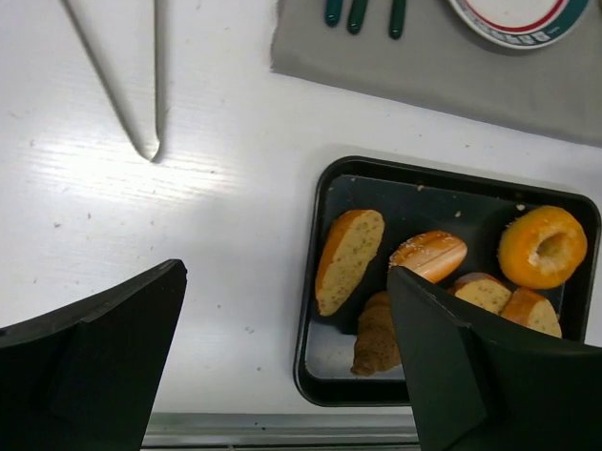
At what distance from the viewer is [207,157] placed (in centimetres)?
33.4

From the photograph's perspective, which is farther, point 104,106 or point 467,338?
point 104,106

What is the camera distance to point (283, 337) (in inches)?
14.26

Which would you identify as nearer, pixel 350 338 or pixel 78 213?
pixel 78 213

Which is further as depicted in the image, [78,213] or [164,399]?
[164,399]

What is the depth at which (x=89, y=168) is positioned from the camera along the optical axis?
311 millimetres

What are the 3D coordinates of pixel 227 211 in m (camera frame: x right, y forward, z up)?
(-0.067, 0.341, 0.013)

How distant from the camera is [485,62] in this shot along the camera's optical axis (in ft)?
1.273

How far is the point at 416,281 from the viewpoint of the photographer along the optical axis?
12.0 cm

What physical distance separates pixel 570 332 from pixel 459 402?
0.458 m

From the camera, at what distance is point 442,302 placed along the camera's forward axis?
10.0 cm

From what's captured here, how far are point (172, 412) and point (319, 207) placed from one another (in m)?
0.233

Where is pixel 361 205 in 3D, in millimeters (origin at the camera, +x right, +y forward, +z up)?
(60, 373, 20)

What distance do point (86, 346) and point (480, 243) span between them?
408 millimetres

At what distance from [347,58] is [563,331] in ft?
1.304

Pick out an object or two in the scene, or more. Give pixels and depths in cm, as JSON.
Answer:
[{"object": "glossy oval roll", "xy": [430, 256], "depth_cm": 34.3}]

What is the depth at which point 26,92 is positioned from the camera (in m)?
0.296

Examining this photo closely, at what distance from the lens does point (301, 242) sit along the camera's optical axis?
0.360 metres
